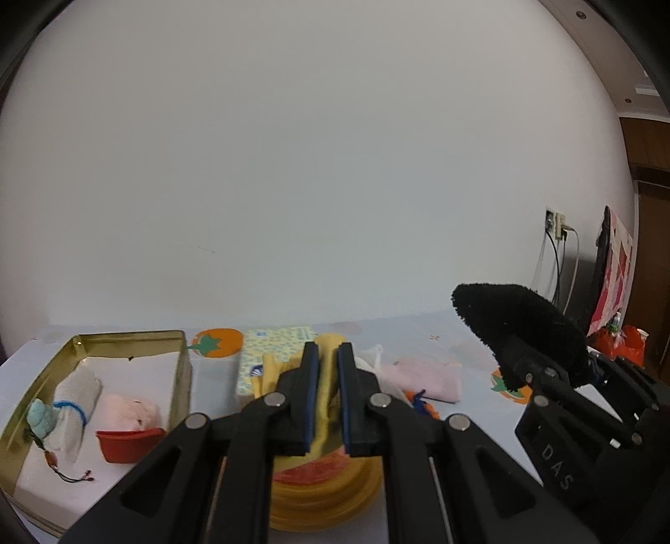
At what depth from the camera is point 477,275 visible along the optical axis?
1.750 ft

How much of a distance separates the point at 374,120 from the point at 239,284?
1.191 feet

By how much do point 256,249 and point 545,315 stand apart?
38.1 cm

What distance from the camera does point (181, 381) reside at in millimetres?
214

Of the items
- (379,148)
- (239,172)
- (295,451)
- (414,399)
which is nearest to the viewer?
(295,451)

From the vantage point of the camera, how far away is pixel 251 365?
23.5 centimetres

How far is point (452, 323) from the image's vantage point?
476 mm

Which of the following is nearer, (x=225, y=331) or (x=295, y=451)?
(x=295, y=451)

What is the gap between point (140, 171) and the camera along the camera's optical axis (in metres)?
0.30

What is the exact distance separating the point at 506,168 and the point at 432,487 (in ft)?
2.25

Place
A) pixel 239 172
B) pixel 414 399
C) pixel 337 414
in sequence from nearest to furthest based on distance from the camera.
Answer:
pixel 337 414
pixel 414 399
pixel 239 172

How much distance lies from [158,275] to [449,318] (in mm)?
565

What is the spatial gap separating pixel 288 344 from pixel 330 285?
188 mm

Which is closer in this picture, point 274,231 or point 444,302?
point 274,231

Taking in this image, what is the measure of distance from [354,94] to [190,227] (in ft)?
1.15

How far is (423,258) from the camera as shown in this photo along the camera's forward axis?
0.48 metres

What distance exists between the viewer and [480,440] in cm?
5.4

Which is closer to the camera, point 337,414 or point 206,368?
point 337,414

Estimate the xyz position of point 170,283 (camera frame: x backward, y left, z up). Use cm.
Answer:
(-37.3, 26.3, 0.4)

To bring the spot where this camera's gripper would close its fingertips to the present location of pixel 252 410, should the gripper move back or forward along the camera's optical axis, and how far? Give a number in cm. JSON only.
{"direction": "back", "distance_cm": 6.0}

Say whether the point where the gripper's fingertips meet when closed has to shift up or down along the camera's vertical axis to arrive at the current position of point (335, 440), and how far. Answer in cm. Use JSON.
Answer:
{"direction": "down", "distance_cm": 2.4}

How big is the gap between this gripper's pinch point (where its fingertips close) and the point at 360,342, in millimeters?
278

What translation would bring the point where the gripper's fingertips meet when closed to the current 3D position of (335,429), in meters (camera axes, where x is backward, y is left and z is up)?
(0.044, -0.003, -0.019)

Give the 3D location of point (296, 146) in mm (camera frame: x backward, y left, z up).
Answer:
(-357, 49, 219)

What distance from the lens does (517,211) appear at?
1.701 feet

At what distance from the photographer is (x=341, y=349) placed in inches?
4.41

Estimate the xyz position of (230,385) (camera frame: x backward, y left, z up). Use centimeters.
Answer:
(-27.5, 11.7, -11.8)
